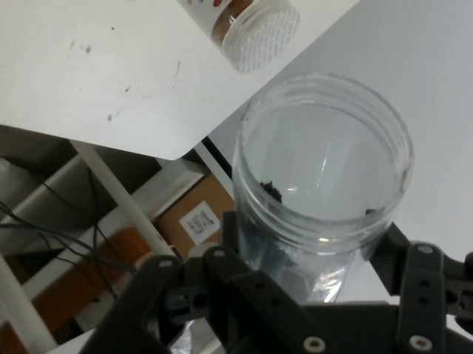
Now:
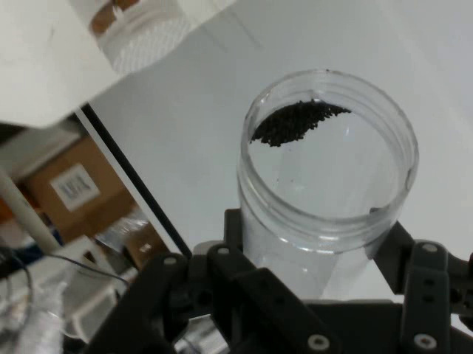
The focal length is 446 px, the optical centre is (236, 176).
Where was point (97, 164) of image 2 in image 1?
[218, 200]
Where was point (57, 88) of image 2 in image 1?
[183, 118]
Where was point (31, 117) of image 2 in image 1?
[163, 149]
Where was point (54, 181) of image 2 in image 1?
[182, 218]
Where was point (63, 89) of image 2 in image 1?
[188, 120]
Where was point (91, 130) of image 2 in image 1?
[212, 166]
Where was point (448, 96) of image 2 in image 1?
out of view
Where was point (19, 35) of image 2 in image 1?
[152, 66]
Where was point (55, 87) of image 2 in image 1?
[182, 118]
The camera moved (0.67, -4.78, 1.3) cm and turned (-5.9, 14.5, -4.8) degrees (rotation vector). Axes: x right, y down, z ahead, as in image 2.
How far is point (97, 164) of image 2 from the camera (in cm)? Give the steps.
Same point in image 1: (218, 200)
Lens distortion: small
Corrected for the turn = (218, 200) rotated by (5.9, -14.5, 4.8) degrees = (101, 147)
Shift in y = 147 − 164 = -17 px
Pixels from centre = 147 − 176 = -29 px
Depth = (focal length × move down − pixels from centre × move ahead) / shift = (446 × (-4.78) − (-29) × 1.3) / (-17) = (-2131.88 − (-37.7)) / (-17) = -2094.18 / (-17) = 123.2 cm
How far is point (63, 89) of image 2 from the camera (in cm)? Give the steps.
Same point in image 1: (188, 120)
Lens distortion: small
Corrected for the turn = (188, 120) rotated by (5.9, -14.5, 4.8) degrees = (73, 58)
Shift in y = 58 − 89 = -31 px
Pixels from centre = 58 − 176 = -118 px
Depth = (focal length × move down − pixels from centre × move ahead) / shift = (446 × (-4.78) − (-118) × 1.3) / (-31) = (-2131.88 − (-153.4)) / (-31) = -1978.48 / (-31) = 63.8 cm
